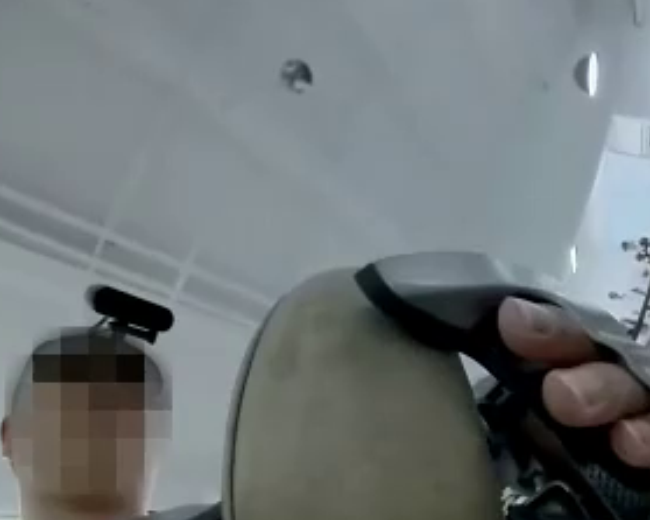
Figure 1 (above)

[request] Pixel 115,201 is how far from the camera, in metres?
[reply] About 2.05 metres.
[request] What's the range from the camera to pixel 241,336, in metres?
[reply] About 2.69 metres.
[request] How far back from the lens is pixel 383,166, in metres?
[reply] About 3.49 metres.
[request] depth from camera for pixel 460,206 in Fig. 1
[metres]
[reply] About 4.38 metres.
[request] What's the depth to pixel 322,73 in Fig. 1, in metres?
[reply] About 2.86 metres.
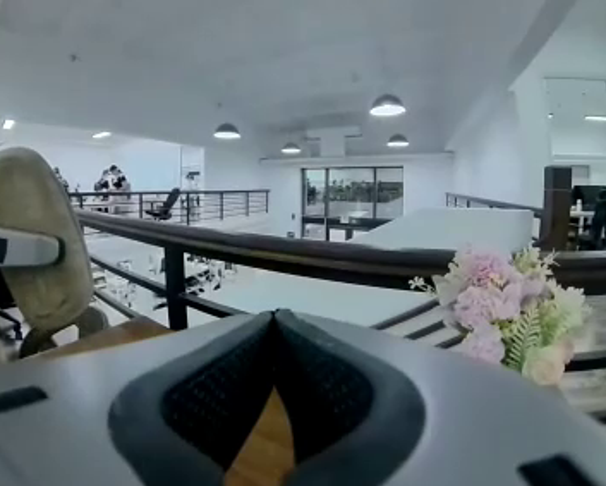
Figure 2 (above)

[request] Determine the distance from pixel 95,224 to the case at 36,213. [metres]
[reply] About 1.07 metres.
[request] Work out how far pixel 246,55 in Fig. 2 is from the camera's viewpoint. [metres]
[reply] About 3.51 metres.
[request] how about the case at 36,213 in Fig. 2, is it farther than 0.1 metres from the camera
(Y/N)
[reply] Y.
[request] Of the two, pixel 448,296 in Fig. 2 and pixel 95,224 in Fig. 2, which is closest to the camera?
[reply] Pixel 448,296 in Fig. 2.
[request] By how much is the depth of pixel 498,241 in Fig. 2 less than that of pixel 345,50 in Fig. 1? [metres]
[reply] 1.30 metres.
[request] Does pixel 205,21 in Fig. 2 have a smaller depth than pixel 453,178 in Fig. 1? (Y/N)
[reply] Y.
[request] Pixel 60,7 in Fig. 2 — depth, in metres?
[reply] About 1.56 metres.
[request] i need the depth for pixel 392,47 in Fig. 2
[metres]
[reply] About 3.28 metres.
